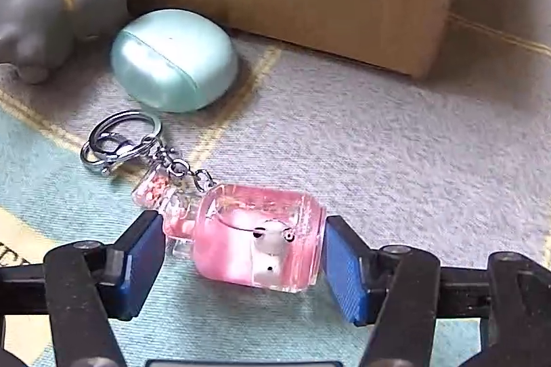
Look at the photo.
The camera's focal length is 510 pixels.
If you nudge a selection box from the pink keychain bottle seen at (258, 240) to the grey cat toy seen at (48, 34) on this image using arrow keys, do you press right or left?
=> Left
In Hebrew reading order, which of the pink keychain bottle seen at (258, 240) or the grey cat toy seen at (48, 34) would be read last?
=> The grey cat toy
Does the left side of the frame lie nearer to the mint case seen at (174, 69) than the right side does?
=> Yes
